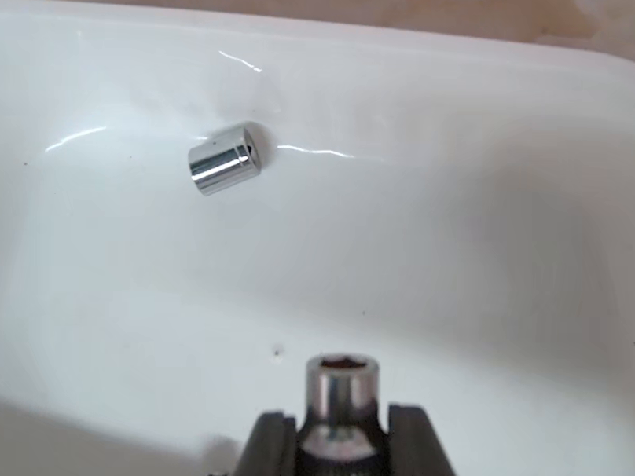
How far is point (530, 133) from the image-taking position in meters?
0.15

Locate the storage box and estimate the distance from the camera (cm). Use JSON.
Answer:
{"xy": [311, 31], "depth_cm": 12.9}

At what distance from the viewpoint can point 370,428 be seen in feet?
0.31

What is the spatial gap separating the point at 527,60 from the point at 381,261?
82mm

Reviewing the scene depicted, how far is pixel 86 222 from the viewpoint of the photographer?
20.0cm

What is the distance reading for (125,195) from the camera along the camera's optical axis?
0.651 feet

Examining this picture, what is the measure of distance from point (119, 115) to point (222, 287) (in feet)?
0.23

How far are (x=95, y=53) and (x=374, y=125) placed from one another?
3.52 inches

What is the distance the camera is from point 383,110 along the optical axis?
159 mm

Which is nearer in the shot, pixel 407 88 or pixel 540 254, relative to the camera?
pixel 407 88

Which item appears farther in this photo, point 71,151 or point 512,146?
point 71,151

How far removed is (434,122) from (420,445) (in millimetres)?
98

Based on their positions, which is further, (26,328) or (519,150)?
(26,328)

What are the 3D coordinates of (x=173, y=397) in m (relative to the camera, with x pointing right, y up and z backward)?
(-0.048, -0.048, -0.190)

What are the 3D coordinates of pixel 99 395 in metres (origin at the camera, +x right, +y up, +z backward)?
(-0.075, -0.049, -0.194)

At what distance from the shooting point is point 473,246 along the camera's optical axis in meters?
0.18

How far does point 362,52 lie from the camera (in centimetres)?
13.0

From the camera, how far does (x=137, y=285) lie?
0.640 ft
